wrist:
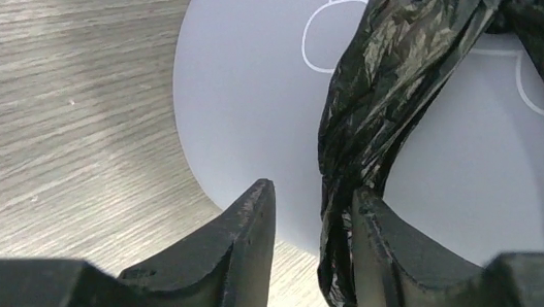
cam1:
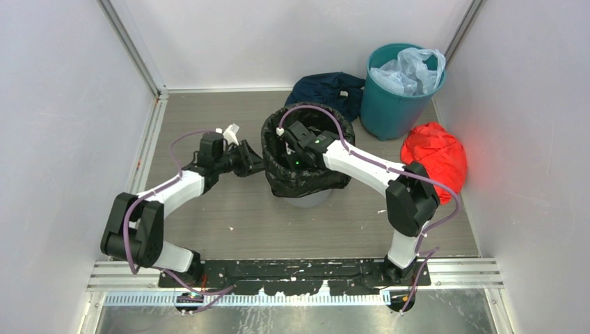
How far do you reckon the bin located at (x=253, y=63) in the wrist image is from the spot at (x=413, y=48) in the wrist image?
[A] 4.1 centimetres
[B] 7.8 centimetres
B
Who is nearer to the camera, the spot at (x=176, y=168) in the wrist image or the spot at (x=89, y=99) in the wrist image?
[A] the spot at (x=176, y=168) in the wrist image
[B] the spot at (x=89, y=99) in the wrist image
B
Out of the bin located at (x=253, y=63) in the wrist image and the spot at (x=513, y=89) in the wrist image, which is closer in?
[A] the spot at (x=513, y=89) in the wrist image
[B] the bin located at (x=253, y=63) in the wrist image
A
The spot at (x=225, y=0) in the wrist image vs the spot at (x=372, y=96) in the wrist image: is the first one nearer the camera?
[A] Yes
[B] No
B
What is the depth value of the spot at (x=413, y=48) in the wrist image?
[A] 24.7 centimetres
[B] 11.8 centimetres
B
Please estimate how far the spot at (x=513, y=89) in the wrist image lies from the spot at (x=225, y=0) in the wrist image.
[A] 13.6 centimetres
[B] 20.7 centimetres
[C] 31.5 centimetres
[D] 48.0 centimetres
A
